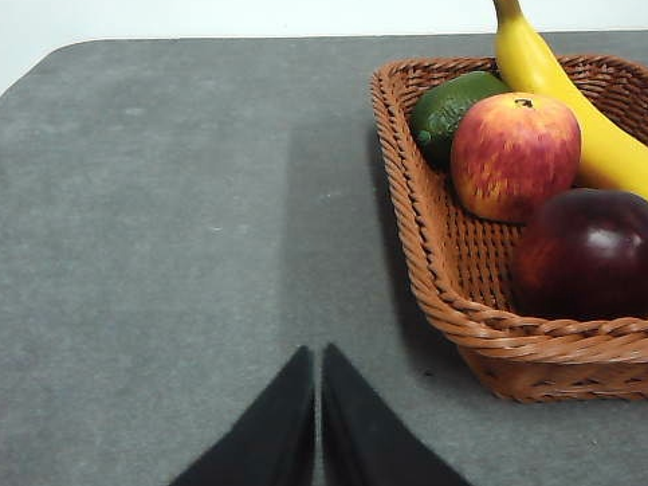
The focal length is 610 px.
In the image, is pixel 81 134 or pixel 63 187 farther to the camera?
pixel 81 134

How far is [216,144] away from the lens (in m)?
0.47

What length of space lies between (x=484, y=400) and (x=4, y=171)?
0.36 meters

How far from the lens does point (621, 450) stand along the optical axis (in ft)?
0.80

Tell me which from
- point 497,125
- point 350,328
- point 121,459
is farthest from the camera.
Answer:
point 497,125

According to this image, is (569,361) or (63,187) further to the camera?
(63,187)

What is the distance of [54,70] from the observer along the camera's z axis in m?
0.61

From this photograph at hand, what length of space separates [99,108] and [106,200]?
16.6cm

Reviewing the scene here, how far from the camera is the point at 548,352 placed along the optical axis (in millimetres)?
208

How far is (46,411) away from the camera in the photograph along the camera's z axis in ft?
0.86

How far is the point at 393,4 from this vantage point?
26.77 inches

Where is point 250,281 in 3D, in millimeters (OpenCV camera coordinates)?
(-40, 21, 331)

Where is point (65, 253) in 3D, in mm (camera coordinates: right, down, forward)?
(-150, 6, 353)

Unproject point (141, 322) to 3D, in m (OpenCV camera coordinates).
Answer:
(-0.091, 0.040, 0.305)

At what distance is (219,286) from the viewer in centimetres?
32.8

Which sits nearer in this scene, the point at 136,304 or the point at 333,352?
the point at 333,352

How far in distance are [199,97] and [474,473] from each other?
16.49 inches

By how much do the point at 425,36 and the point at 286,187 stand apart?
37.3cm

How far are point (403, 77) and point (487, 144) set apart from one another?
0.14 metres

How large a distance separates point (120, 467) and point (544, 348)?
0.16 m

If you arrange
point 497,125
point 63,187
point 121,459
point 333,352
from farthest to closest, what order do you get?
point 63,187
point 497,125
point 121,459
point 333,352

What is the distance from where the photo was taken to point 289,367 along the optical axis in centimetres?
11.2

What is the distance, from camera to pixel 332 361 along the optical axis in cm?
11.3
